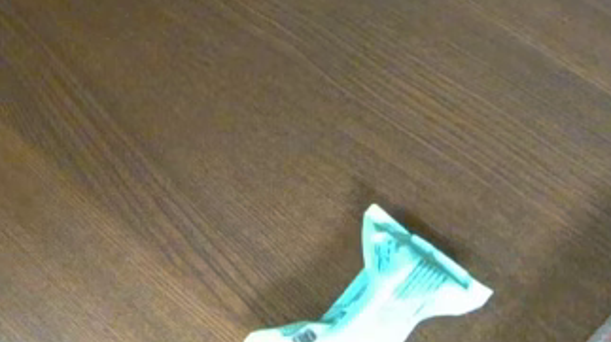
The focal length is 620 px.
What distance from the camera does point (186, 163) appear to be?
0.422 meters

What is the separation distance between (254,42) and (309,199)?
0.425 feet

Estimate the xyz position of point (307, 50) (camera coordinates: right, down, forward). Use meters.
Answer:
(0.000, -0.089, 0.455)

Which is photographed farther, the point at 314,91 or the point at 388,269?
the point at 314,91

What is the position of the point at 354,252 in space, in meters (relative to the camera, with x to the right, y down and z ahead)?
(0.030, 0.052, 0.400)

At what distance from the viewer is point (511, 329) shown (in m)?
0.383

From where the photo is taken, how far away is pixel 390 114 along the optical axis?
436 mm

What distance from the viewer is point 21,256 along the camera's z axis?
0.397m

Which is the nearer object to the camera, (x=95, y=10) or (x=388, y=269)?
(x=388, y=269)

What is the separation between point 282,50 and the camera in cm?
45.5

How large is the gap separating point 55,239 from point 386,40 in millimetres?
274

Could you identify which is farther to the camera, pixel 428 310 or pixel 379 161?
pixel 379 161

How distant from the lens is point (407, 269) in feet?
1.155

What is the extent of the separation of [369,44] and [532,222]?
0.165 m

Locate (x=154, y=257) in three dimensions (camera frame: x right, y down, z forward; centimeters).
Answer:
(-10.0, 5.7, 39.7)

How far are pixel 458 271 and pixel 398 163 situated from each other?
8.8 cm

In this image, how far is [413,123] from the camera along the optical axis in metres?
0.433

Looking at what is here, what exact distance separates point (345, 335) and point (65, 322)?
18.2cm

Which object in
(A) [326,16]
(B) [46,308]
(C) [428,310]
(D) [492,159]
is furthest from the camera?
(A) [326,16]

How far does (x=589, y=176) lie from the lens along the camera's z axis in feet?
1.374

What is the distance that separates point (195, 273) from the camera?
1.291ft

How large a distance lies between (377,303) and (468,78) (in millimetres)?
187

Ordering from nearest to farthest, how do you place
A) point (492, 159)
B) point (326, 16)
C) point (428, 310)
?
point (428, 310)
point (492, 159)
point (326, 16)
